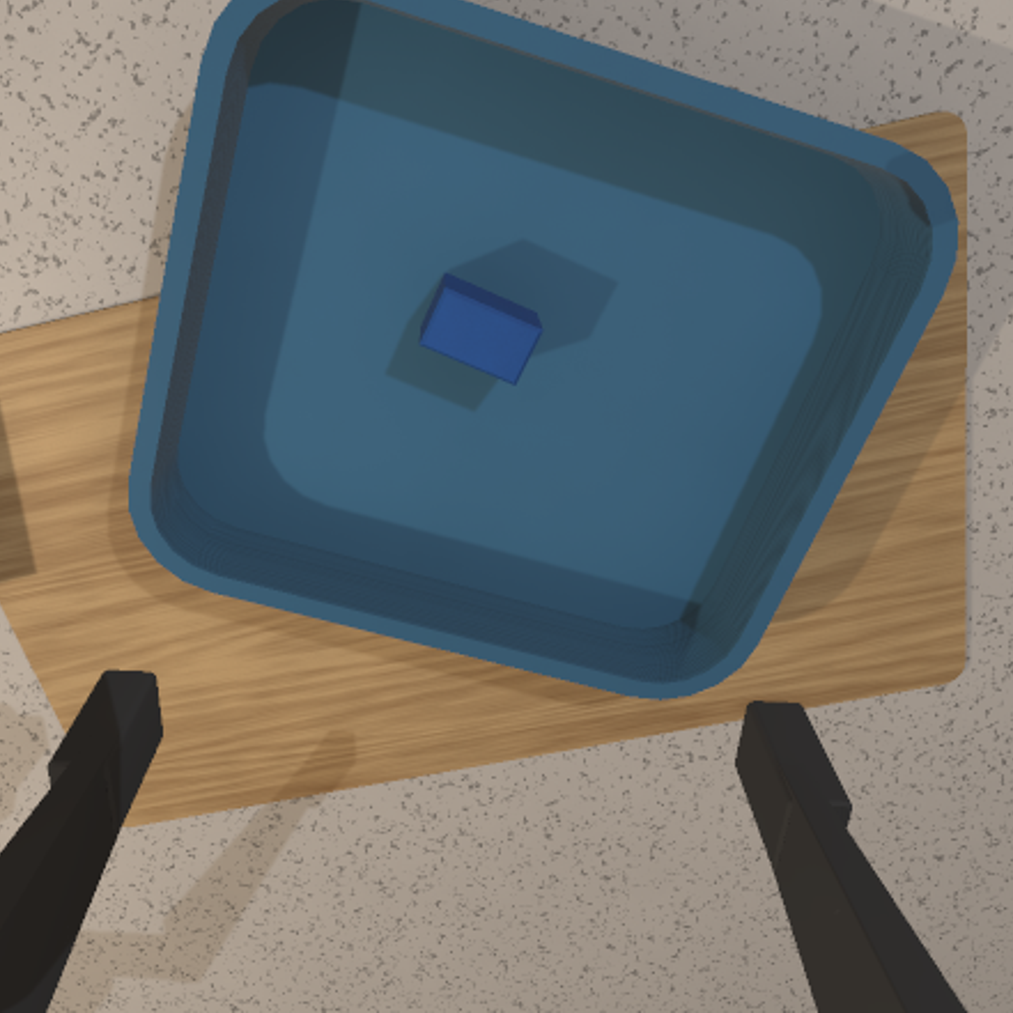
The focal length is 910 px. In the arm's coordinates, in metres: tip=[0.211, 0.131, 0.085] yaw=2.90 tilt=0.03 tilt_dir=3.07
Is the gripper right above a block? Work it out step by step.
Block: at (481, 329)
Spot straight below the gripper: (444, 395)
Gap right in the picture ≈ 0.009 m
Gap up in the picture ≈ 0.029 m
Picture right, in the arm's axes = (cos(yaw), sin(yaw)) = (cos(2.90), sin(2.90)) = (-0.971, 0.239)
Picture up, in the arm's axes = (-sin(yaw), cos(yaw)) = (-0.239, -0.971)
Move = gap right × picture right + gap up × picture up = 0.009 × (-0.971, 0.239) + 0.029 × (-0.239, -0.971) = (-0.016, -0.026) m
Target = tip + move = (0.211, 0.131) + (-0.016, -0.026) = (0.195, 0.105) m
Length of the move = √((-0.016)² + (-0.026)²) = 0.031 m
Lined up (within 0.02 m)? 0.031 ≥ 0.02, so no
